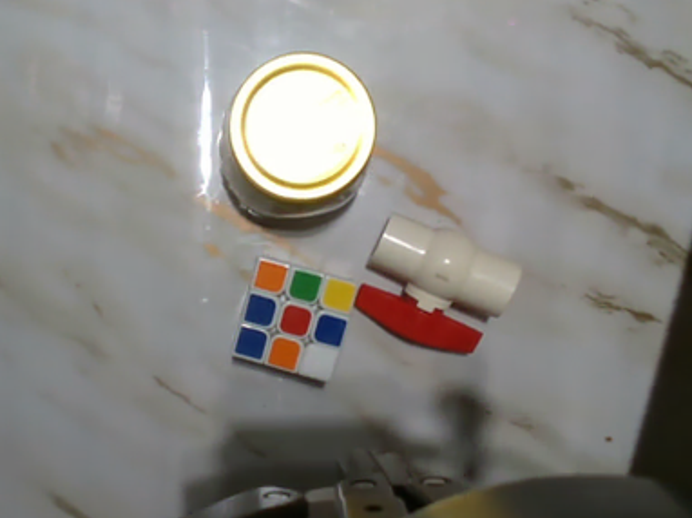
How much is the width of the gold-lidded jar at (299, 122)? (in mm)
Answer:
That'd be about 71mm.
